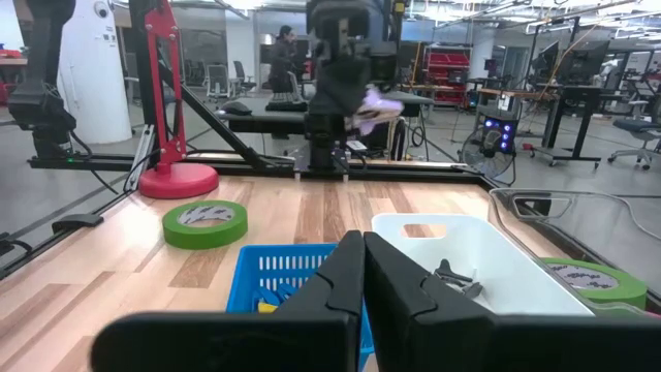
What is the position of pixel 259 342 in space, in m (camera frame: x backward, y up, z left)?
(-0.035, -0.016, 0.008)

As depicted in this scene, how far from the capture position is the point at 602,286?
33.6 centimetres

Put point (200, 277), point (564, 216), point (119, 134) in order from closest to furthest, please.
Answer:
point (200, 277)
point (564, 216)
point (119, 134)

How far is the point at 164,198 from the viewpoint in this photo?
1.980ft

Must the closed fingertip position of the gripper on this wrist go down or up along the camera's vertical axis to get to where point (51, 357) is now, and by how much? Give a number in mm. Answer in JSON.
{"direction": "down", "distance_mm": 124}

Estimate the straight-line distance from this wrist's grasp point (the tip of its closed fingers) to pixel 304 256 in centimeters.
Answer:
26.6

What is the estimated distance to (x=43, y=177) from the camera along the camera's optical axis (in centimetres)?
268.3

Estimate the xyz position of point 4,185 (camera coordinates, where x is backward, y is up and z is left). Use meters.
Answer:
(-2.483, 0.020, 2.450)

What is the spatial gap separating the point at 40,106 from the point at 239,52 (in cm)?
353.0

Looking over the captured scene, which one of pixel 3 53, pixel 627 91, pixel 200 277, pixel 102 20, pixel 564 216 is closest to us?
pixel 200 277

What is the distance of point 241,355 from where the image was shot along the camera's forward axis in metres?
0.036

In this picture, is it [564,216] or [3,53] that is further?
[3,53]

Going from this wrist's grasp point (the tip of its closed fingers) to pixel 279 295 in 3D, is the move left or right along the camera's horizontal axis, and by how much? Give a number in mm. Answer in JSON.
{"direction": "left", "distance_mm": 69}

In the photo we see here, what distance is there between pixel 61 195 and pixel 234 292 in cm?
278.0

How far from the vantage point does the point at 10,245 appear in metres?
0.398

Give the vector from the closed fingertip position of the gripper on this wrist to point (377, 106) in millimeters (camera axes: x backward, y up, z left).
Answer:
(-279, 112, -41)

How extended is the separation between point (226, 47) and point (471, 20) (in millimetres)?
2895

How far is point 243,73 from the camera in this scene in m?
3.963

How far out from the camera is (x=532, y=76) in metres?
3.552

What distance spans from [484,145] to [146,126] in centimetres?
338.1

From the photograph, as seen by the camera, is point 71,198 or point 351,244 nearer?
point 351,244

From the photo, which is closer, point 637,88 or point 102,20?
point 102,20

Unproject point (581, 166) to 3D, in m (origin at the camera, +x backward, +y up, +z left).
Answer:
(-3.685, 0.235, -2.762)

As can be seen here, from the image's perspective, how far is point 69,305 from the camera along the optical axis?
1.112ft

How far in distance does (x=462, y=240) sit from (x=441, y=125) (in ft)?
12.576

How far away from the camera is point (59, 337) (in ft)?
0.986

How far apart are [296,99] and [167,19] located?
0.682 meters
